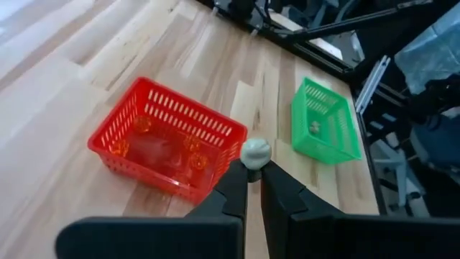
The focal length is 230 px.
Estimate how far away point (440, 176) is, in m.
1.77
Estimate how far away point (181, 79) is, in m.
0.39
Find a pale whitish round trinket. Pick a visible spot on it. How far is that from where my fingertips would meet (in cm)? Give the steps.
Where the fingertips would meet: pixel (253, 172), depth ≈ 11.0 cm
Pale whitish round trinket: pixel (256, 152), depth ≈ 9.7 cm
Ahead = object depth − fingertip depth = 9.7 − 11.0 = -1.3 cm
Right of the fingertips ≈ 0.0 cm
Down from the fingertips ≈ -1.0 cm
Straight-line distance = √(ahead² + right² + down²) = √((-1.3)² + 0.0² + (-1.0)²) = 1.6 cm
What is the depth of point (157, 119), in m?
0.32
